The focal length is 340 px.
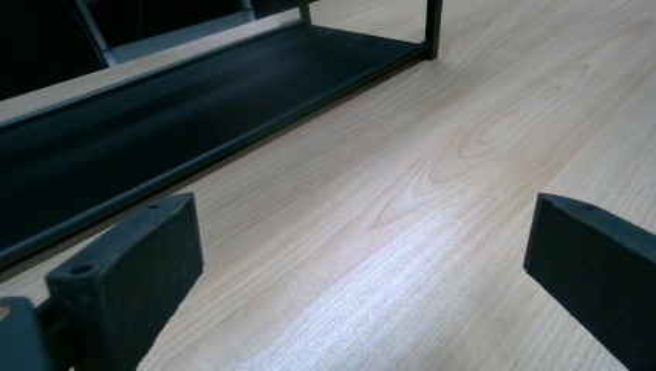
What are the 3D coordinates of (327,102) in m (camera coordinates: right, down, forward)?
(-0.001, -0.079, 0.319)

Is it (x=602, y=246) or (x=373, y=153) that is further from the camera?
(x=373, y=153)

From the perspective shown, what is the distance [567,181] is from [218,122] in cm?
27.3

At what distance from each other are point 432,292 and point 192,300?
12.6 cm

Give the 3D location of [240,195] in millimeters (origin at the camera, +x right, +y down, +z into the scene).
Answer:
(-63, 7, 242)

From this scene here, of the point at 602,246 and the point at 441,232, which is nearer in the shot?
the point at 602,246

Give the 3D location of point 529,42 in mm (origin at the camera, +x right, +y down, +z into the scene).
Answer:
(252, -180, 416)

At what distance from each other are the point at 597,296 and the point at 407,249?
11.6cm

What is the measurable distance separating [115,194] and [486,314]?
9.54 inches

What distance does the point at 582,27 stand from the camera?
0.437 m

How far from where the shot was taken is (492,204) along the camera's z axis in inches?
8.29

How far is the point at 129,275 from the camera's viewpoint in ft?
0.210

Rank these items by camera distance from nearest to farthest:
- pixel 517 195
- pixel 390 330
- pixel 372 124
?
pixel 390 330
pixel 517 195
pixel 372 124

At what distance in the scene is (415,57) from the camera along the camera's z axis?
1.312ft

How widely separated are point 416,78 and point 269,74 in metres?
0.162

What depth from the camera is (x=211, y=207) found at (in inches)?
9.25

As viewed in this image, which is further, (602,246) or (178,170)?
(178,170)

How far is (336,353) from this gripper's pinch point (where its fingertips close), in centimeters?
7.9

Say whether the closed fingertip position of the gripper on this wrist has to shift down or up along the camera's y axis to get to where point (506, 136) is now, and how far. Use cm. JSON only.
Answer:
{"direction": "up", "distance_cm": 4.7}

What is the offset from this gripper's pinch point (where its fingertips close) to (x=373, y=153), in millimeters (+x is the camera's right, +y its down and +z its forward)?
(26, -33, 151)

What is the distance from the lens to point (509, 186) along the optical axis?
0.728 feet

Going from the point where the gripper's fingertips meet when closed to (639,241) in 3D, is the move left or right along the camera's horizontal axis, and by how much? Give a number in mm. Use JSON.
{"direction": "right", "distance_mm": 57}

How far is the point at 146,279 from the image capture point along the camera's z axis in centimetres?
6.9

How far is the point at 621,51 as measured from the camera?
1.208 ft

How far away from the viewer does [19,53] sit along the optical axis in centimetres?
118.1

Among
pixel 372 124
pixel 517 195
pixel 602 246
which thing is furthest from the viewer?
pixel 372 124

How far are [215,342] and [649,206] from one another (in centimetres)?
25.4
